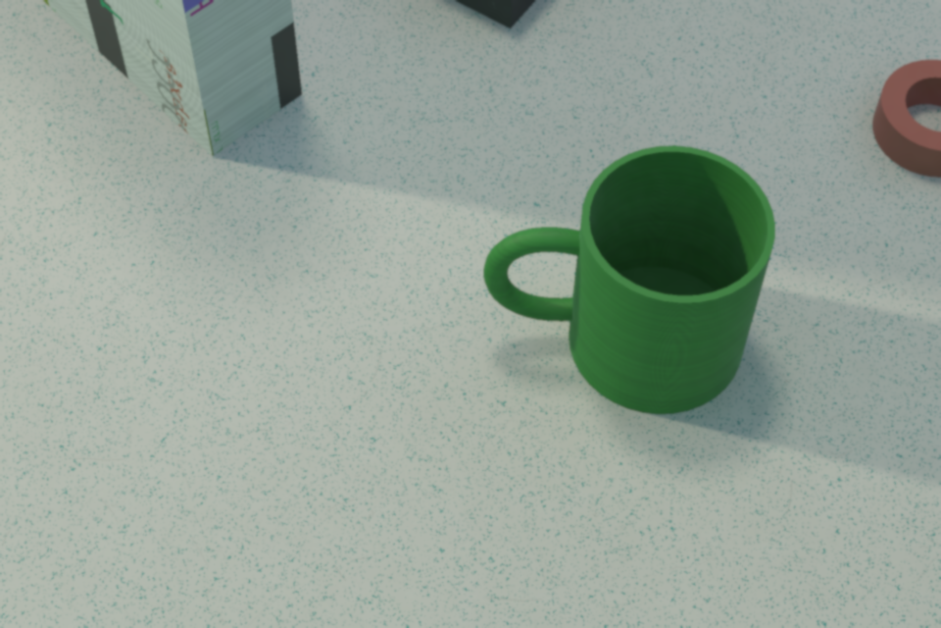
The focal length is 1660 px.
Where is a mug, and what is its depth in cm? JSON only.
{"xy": [662, 247], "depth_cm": 70.3}
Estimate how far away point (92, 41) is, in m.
0.781
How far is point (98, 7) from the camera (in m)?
0.746
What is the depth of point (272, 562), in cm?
64.3
